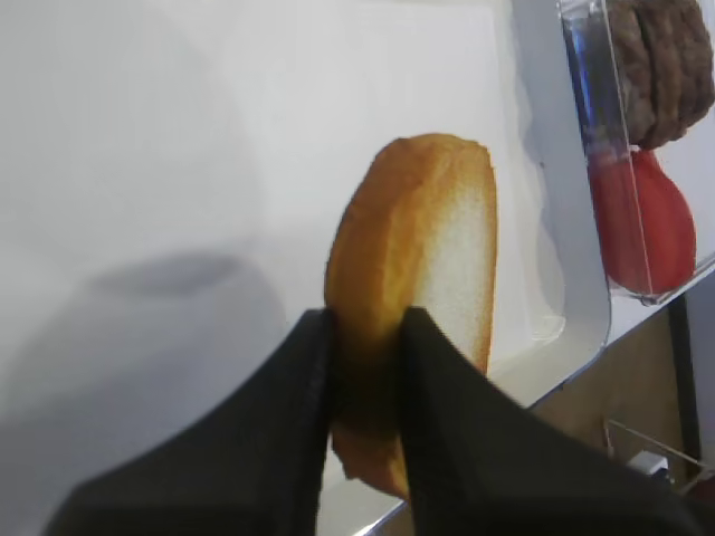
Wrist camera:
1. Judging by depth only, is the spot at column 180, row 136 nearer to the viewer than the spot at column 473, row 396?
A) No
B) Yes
A
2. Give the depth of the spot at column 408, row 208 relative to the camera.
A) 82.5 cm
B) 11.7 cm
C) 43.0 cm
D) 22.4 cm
B
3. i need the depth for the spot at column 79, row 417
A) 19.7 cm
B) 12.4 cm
A
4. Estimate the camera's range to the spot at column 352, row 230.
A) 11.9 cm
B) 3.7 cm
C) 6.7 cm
A
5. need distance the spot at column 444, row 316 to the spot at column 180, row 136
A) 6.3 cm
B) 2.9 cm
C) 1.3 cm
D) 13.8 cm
D
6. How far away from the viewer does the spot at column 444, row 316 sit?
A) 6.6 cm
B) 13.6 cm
B
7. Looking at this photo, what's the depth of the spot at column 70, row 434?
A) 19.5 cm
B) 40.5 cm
A
